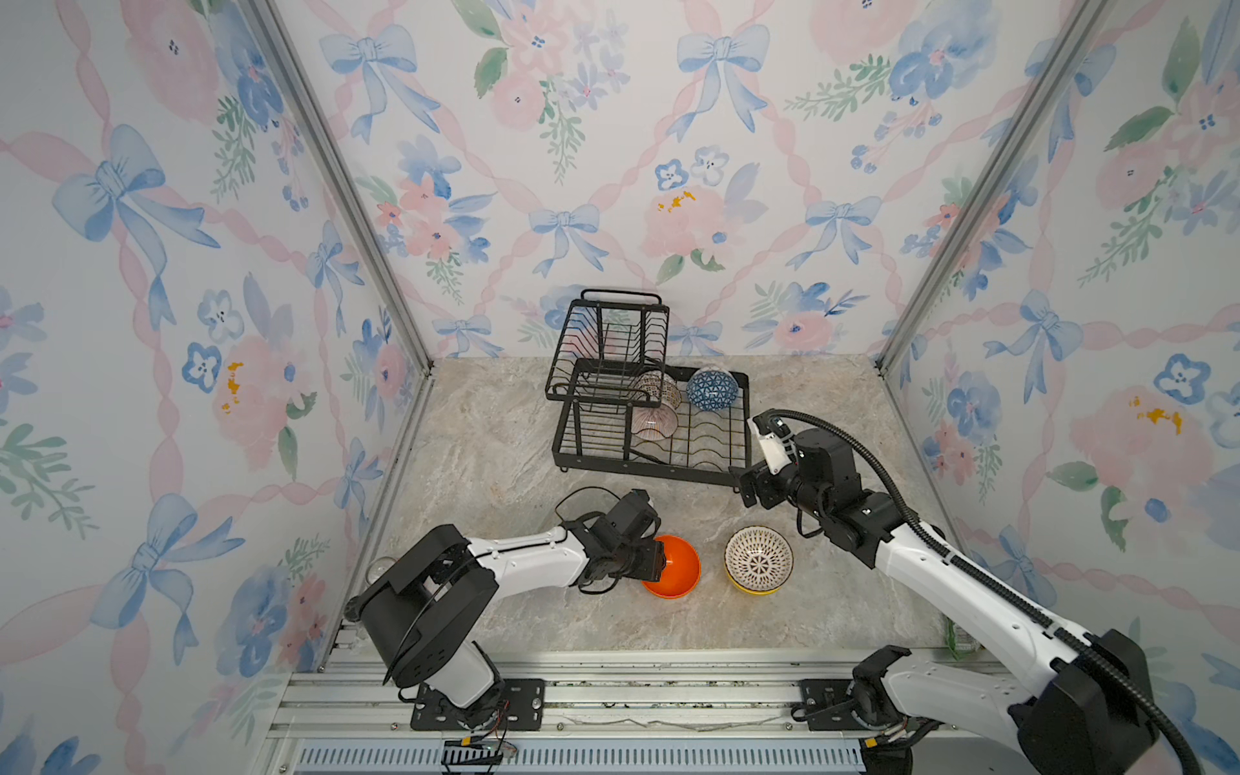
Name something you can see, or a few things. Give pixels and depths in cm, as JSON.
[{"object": "brown checker pattern bowl", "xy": [666, 392], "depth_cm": 111.4}, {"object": "blue triangle pattern bowl", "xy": [710, 389], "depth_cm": 113.3}, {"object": "white lattice yellow bowl", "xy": [757, 559], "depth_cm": 86.8}, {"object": "aluminium base rail frame", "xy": [741, 714], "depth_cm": 75.0}]
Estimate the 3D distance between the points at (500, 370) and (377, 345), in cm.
28.0
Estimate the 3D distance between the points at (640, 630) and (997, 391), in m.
0.790
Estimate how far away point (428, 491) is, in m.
0.993
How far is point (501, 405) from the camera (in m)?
1.148
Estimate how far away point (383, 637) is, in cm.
44.6
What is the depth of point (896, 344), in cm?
119.6
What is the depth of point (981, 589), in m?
0.476
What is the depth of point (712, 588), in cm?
87.6
